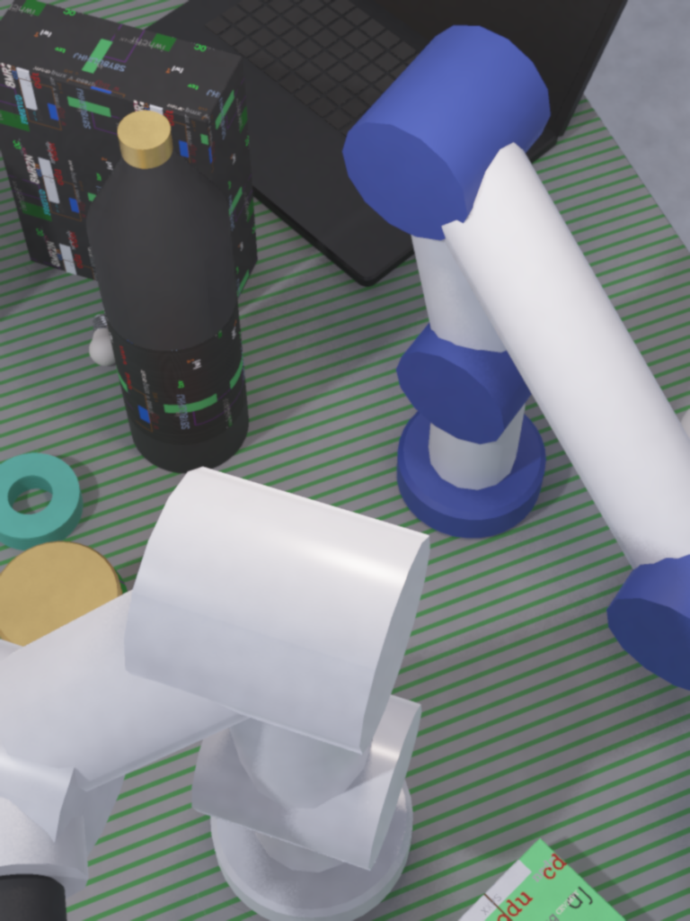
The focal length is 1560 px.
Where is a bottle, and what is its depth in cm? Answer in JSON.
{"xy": [170, 300], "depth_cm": 95.6}
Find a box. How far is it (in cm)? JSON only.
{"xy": [82, 111], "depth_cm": 105.3}
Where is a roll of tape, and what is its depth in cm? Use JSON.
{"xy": [47, 520], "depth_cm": 109.1}
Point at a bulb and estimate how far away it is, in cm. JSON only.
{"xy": [101, 342], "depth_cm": 116.4}
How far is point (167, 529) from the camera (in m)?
0.635
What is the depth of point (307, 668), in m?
0.620
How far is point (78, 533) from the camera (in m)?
1.107
